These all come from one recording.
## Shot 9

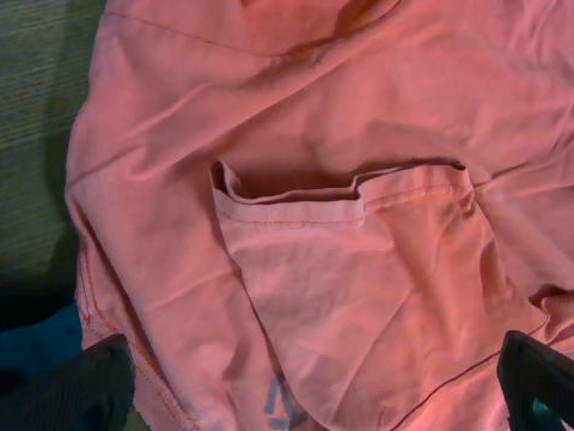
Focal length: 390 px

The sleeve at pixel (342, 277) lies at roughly 236 mm from the camera.
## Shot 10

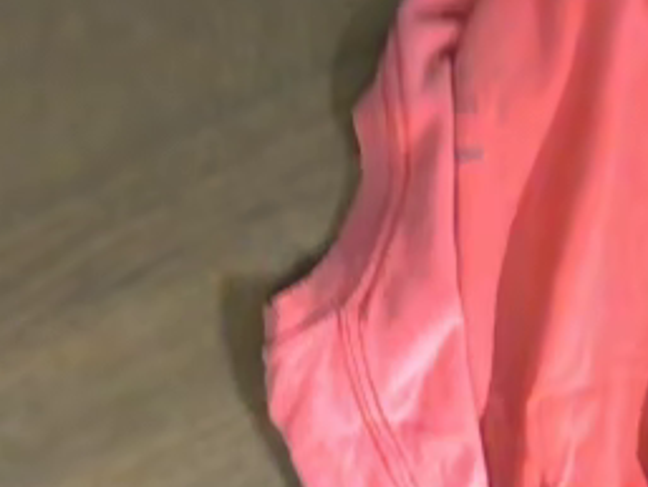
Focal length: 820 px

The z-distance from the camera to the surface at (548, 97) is 327 mm.
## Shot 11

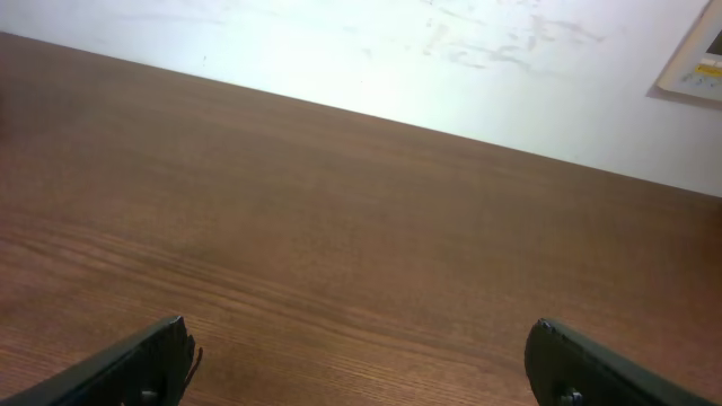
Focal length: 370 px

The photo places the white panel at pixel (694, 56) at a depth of 482 mm.
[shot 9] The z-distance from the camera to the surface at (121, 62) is 205 mm.
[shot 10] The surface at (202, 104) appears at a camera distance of 312 mm.
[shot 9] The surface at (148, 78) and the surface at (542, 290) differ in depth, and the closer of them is the surface at (148, 78).
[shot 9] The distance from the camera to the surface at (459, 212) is 244 mm.
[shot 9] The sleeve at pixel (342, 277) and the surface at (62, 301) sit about 154 mm from each other.
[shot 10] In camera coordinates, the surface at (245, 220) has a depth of 310 mm.
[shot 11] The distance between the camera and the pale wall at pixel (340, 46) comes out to 558 mm.
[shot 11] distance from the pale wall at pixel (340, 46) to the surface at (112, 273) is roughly 434 mm
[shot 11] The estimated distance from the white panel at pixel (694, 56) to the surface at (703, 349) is 386 mm.
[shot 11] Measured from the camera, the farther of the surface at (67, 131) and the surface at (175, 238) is the surface at (67, 131).
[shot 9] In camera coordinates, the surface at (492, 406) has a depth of 258 mm.
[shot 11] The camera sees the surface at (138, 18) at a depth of 583 mm.
